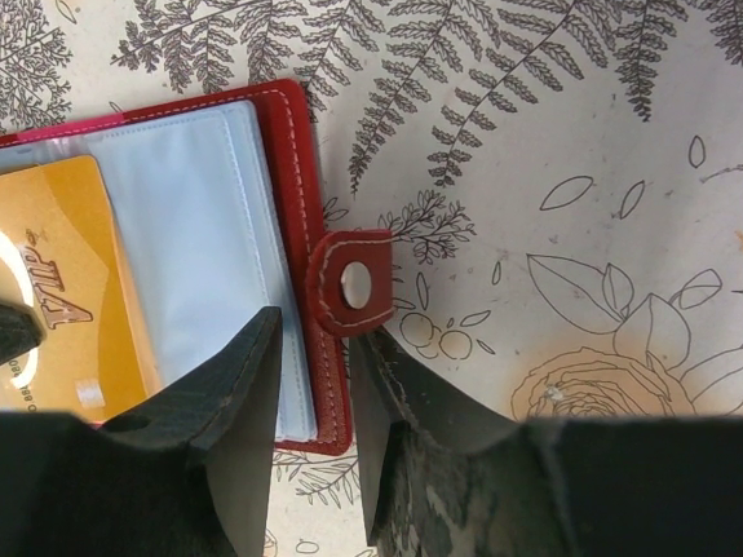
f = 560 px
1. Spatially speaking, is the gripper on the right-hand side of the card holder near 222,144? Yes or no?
yes
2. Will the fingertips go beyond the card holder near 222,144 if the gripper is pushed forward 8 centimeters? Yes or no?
yes
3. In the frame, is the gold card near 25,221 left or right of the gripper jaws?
left
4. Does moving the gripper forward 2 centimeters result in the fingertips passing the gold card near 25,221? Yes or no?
no
